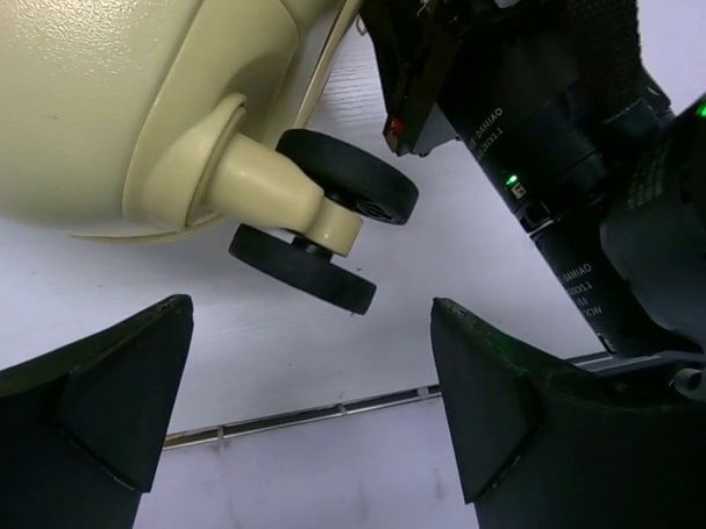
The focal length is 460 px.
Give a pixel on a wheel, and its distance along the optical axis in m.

(346, 186), 0.143 meters

